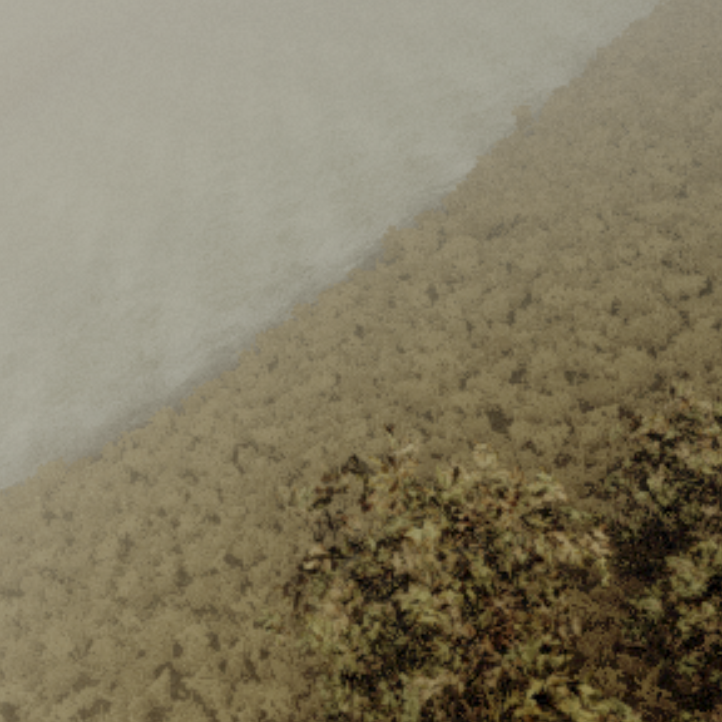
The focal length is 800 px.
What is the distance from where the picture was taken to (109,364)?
22.0m

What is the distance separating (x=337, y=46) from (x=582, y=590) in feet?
113

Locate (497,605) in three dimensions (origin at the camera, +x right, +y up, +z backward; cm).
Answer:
(120, -221, -783)

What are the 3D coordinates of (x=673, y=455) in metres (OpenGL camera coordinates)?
(3.85, -1.12, -10.84)

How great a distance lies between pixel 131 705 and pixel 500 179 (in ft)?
55.3

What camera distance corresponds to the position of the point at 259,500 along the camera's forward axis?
15.7m

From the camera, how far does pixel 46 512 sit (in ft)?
57.0

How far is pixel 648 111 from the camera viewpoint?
2390 centimetres

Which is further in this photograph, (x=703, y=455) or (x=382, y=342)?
(x=382, y=342)

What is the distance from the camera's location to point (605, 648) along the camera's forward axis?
12006mm

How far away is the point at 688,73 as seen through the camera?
2458 centimetres

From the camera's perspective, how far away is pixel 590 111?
81.0 feet

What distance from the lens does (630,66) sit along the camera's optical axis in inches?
1033

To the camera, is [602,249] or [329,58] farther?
[329,58]

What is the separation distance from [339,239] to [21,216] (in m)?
17.6

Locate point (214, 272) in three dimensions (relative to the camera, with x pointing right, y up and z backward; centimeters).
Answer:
(-467, 286, -2468)

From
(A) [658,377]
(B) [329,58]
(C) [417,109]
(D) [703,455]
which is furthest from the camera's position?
(B) [329,58]

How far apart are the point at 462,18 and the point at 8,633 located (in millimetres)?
33838

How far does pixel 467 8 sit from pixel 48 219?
893 inches

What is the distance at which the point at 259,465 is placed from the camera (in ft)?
53.1

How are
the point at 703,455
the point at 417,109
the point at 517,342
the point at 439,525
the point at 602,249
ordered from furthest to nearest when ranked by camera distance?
1. the point at 417,109
2. the point at 602,249
3. the point at 517,342
4. the point at 703,455
5. the point at 439,525

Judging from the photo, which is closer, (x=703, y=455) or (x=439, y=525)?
(x=439, y=525)

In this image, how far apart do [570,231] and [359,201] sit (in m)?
7.84
